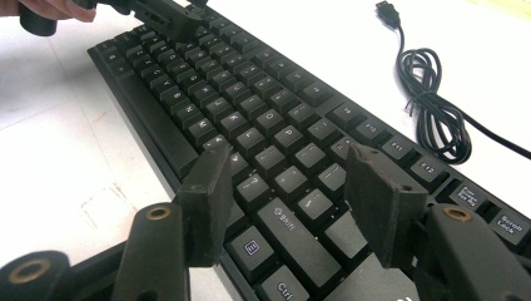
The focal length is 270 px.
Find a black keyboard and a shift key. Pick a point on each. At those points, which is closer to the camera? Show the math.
Black keyboard: at (211, 90), depth ≈ 19.7 cm
Shift key: at (312, 264), depth ≈ 12.1 cm
Depths: 12.1 < 19.7
Closer: shift key
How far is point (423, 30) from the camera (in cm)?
26.8
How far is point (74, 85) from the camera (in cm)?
24.4
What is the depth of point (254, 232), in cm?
13.2
